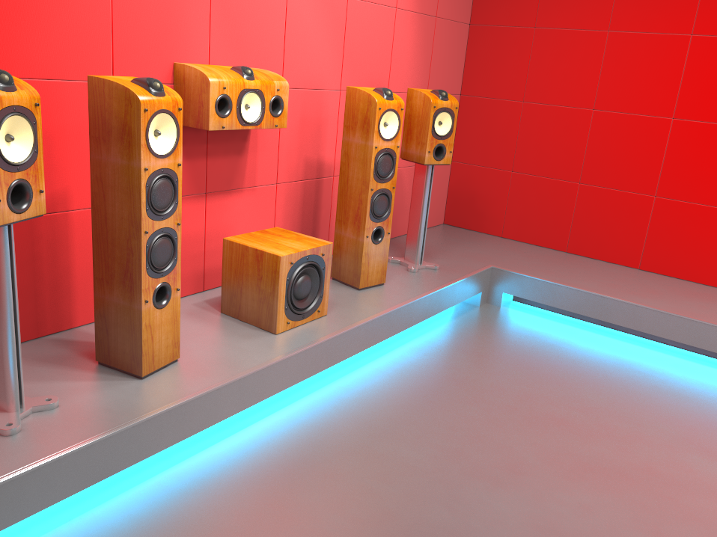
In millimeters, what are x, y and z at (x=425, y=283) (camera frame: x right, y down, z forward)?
(381, 83, 3783)

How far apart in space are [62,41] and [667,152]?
357 centimetres

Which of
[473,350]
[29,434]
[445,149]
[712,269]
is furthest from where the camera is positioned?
[712,269]

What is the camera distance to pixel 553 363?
3.48 meters

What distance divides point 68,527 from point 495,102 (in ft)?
13.0

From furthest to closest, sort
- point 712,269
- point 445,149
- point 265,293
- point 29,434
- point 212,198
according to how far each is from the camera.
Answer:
point 712,269
point 445,149
point 212,198
point 265,293
point 29,434

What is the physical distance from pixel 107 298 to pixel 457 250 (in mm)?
2703

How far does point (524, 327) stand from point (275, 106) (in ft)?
6.42

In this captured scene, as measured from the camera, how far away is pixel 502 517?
7.31 feet

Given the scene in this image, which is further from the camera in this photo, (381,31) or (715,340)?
(381,31)

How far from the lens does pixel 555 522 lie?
7.32ft

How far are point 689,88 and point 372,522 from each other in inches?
134

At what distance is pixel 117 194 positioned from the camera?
7.32ft

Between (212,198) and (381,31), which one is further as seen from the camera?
(381,31)

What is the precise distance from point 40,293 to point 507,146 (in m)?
3.40

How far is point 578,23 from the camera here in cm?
442

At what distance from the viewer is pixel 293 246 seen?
9.63 ft

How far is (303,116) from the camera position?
142 inches

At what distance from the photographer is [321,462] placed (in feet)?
7.98

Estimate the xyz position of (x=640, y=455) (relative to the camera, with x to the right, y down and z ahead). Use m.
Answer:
(1.14, 0.75, 2.69)

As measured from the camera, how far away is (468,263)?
4.25m

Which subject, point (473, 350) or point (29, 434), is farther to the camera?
point (473, 350)

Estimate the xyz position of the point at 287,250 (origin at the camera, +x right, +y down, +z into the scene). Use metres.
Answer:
(-0.31, -0.08, 2.86)
